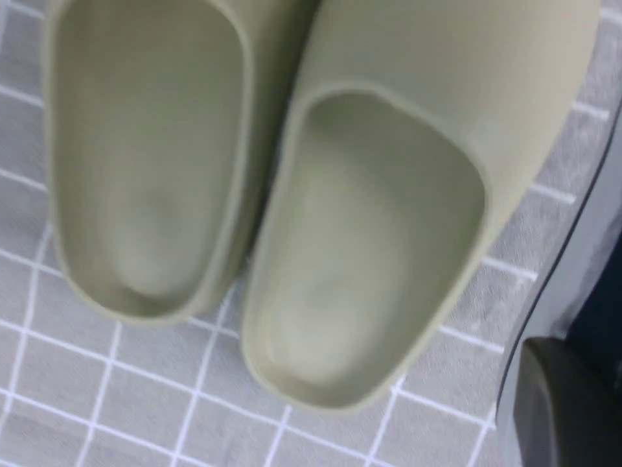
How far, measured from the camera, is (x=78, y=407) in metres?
0.32

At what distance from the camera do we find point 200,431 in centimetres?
31.8

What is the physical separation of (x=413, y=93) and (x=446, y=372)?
159 mm

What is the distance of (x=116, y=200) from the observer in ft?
0.92

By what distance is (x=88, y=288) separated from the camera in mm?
281

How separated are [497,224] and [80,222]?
0.19m

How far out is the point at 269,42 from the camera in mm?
211

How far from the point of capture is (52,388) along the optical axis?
1.060 feet

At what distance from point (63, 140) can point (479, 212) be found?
0.18 metres

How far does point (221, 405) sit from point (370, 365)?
0.09 meters

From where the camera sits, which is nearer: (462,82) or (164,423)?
(462,82)

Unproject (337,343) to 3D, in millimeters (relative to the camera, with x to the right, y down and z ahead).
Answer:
(13, 53, 281)

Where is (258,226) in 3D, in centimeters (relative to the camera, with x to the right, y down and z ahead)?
(-2.4, -0.3, 26.7)

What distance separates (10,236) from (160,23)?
0.14 metres

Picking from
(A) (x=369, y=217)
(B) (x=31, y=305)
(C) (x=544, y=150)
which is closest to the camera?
(C) (x=544, y=150)

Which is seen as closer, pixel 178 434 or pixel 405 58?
pixel 405 58

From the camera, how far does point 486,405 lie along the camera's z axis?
0.959 feet

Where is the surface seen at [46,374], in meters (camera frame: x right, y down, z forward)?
(-0.143, 0.076, 0.321)

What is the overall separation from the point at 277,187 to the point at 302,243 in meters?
0.04

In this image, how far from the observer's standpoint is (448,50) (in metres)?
0.19

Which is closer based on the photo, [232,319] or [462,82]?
[462,82]

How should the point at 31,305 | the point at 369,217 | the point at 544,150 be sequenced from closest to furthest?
the point at 544,150, the point at 369,217, the point at 31,305

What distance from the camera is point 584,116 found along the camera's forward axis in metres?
0.26
